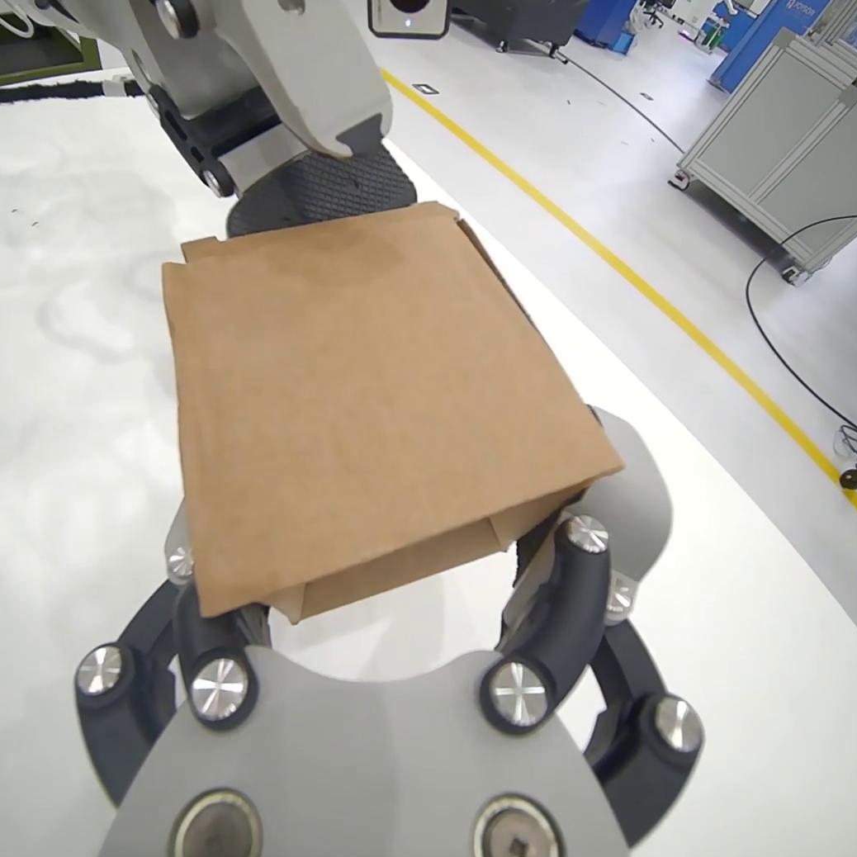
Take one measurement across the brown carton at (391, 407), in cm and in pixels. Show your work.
True span ~ 7.7 cm
Endpoints: (180, 442), (567, 379)
Span in pixels = sqrt((567 - 180)**2 + (442 - 379)**2) = 392 px
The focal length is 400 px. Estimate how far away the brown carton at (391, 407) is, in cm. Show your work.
Depth = focal length * true span / span in pixels = 400 * 7.7 / 392 = 7.9 cm
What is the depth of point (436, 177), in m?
1.657
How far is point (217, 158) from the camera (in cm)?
11.6
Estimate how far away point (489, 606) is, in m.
0.214
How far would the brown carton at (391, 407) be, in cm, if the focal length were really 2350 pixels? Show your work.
Depth = focal length * true span / span in pixels = 2350 * 7.7 / 392 = 46.2 cm
